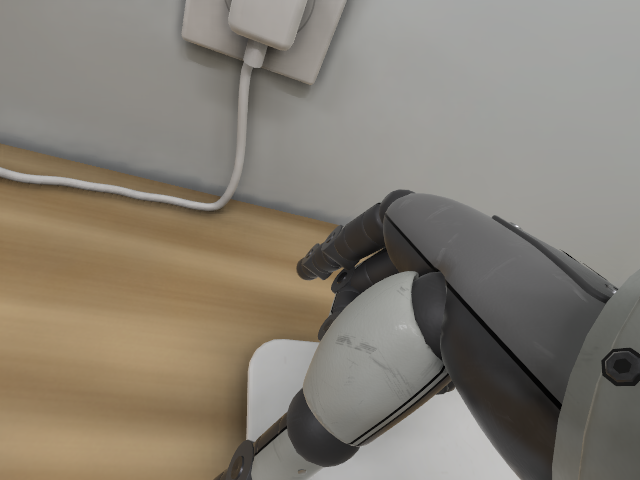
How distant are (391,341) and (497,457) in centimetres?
20.7

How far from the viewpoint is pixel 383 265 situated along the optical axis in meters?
0.14

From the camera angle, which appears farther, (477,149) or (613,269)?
(613,269)

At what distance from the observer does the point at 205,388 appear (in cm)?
20.9

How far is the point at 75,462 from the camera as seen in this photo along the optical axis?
0.17 meters

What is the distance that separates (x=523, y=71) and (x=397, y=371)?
0.876ft

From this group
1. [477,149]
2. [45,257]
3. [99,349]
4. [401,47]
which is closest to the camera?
[99,349]

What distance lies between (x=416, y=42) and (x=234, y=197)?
18.0 centimetres

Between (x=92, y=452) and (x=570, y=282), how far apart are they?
19.9 centimetres

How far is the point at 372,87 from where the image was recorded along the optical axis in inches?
10.47

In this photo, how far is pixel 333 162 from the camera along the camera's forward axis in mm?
309

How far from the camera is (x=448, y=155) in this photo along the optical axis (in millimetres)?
312

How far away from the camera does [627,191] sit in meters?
0.35

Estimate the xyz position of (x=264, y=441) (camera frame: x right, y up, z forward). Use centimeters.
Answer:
(-1.4, -5.0, 9.7)

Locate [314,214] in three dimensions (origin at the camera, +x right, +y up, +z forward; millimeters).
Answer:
(-5, 23, 349)

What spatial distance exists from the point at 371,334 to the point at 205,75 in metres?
0.23

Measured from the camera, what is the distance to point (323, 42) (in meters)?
0.23

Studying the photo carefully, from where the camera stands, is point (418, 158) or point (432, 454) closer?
point (432, 454)

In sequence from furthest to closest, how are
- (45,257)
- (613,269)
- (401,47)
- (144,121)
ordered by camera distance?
(613,269)
(144,121)
(401,47)
(45,257)

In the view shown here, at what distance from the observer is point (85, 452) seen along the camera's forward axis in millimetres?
171

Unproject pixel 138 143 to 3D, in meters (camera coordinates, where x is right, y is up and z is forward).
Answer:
(-0.133, 0.071, 0.285)

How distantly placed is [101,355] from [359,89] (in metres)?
0.22
